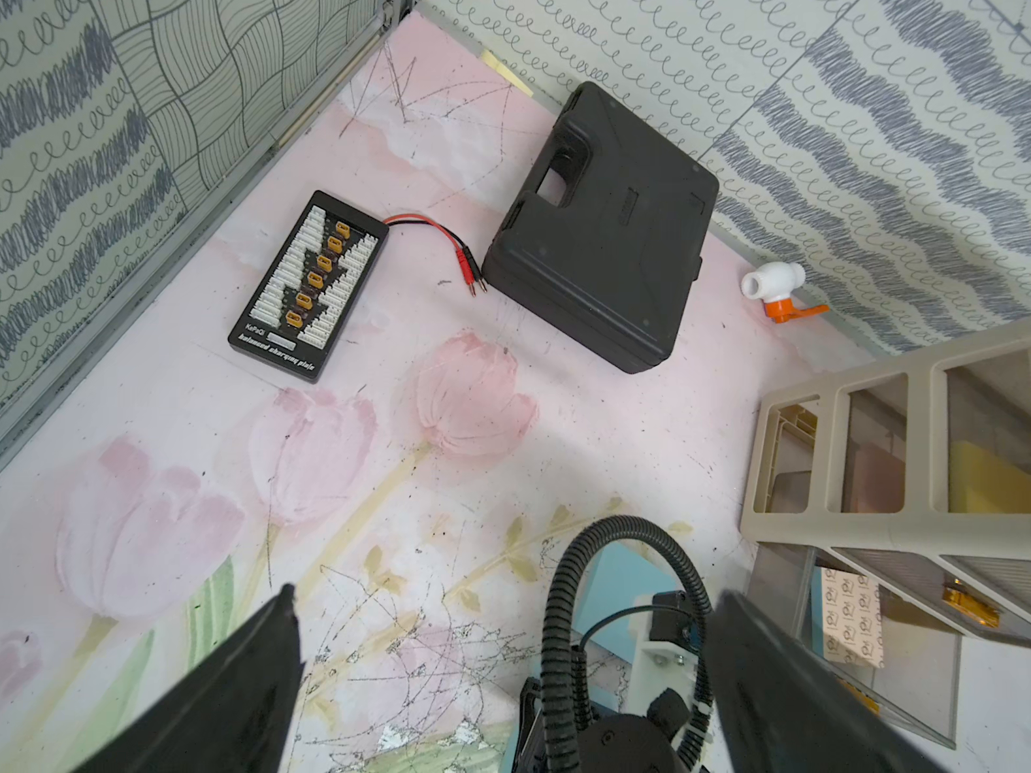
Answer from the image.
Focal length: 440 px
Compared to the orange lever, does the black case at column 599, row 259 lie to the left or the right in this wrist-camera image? left
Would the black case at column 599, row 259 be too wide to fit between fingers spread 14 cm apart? yes
